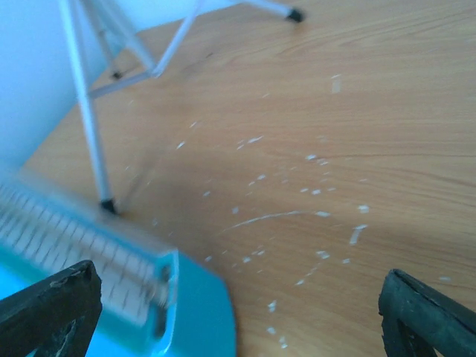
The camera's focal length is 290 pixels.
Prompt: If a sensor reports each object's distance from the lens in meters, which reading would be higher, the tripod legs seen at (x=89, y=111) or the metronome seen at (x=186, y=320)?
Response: the tripod legs

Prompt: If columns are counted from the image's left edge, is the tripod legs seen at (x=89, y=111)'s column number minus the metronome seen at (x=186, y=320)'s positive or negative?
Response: negative

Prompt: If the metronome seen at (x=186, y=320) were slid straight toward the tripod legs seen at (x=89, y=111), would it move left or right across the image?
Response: left

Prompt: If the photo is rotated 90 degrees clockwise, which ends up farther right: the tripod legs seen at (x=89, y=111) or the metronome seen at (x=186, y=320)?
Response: the tripod legs

